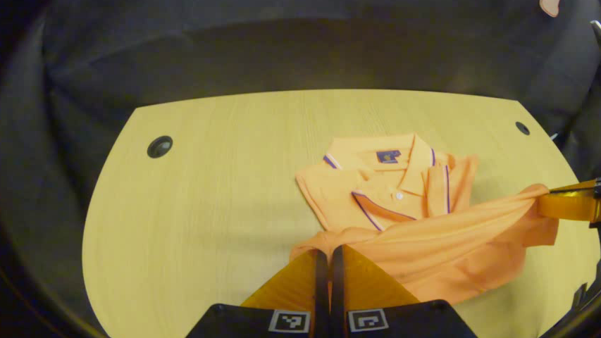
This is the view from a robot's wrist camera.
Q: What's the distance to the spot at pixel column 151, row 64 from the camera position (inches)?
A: 15in
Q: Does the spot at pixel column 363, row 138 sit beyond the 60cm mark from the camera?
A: nope
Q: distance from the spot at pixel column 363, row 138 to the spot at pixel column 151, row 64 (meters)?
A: 0.50m
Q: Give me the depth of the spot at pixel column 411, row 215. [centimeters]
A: 29cm
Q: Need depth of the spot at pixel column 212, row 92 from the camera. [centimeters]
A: 46cm
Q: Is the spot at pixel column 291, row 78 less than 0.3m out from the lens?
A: nope
